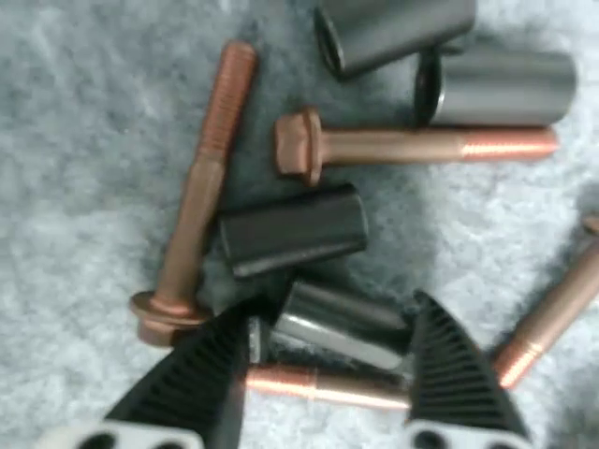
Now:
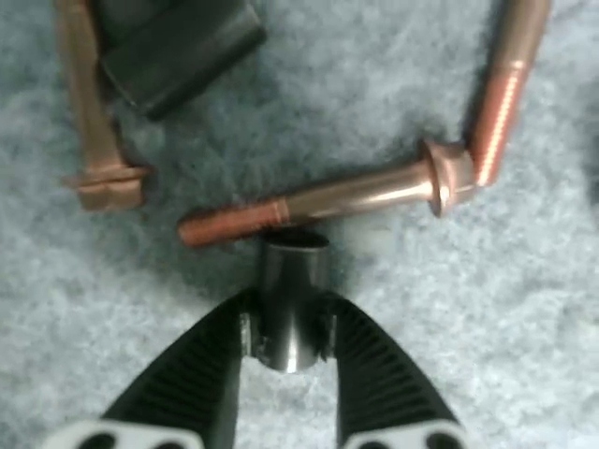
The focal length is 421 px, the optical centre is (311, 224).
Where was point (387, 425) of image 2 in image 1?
on the gripper
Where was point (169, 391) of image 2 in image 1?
on the gripper
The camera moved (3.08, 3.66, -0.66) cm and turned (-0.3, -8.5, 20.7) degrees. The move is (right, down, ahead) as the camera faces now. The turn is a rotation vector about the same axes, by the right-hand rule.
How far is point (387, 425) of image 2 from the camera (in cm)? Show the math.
Match in image 1: it moves with the camera, so can't triangulate
Estimated depth ≈ 8.1 cm
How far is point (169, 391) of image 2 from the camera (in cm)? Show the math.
Match in image 1: it moves with the camera, so can't triangulate
Estimated depth ≈ 8.6 cm
